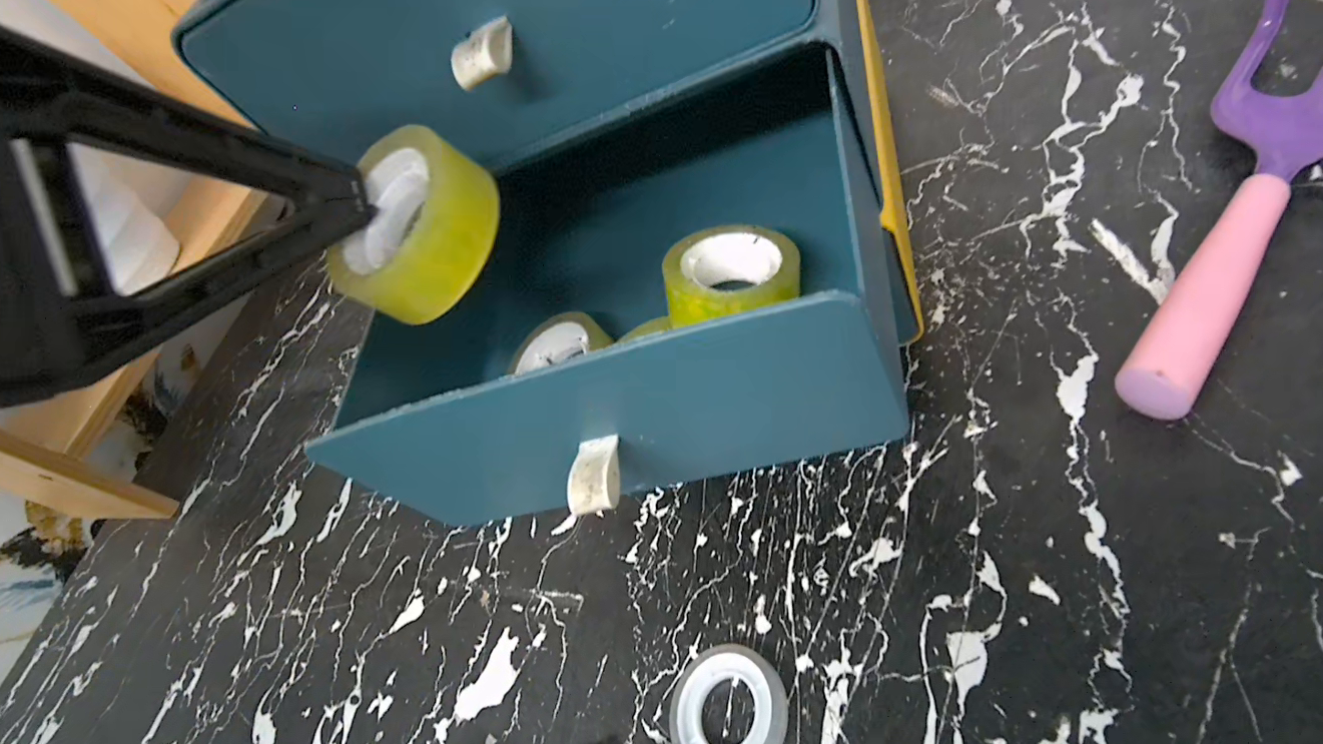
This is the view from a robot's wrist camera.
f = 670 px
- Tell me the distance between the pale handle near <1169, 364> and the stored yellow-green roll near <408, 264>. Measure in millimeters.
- 251 millimetres.
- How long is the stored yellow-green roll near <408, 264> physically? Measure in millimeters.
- 50 millimetres.
